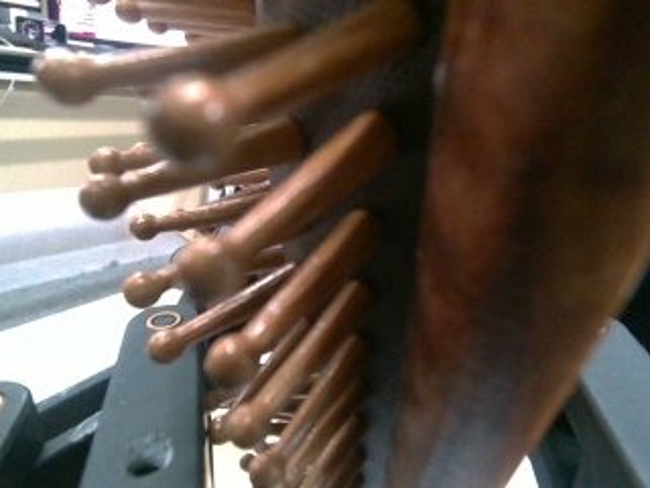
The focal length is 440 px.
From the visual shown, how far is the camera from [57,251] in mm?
1572

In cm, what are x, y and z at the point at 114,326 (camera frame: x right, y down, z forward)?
(-21.4, 8.4, 43.6)

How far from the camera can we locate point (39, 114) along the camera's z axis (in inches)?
50.46

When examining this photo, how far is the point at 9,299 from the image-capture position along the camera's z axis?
53.46 inches

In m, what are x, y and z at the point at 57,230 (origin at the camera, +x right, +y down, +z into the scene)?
(-0.961, -0.048, 1.530)

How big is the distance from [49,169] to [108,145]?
0.680 feet

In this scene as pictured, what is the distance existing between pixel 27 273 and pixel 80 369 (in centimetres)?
140.1

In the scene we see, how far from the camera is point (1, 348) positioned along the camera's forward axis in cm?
37.9

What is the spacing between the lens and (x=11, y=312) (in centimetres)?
131.7

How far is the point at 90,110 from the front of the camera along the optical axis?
1.393 metres

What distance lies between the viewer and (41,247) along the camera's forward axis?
1.511 metres

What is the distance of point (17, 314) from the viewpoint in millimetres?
1319

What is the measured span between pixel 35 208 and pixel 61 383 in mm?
1321

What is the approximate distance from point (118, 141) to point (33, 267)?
1.821ft

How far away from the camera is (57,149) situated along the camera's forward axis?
136.7 centimetres

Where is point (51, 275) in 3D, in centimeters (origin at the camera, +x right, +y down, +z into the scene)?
(-97.8, 11.3, 152.0)
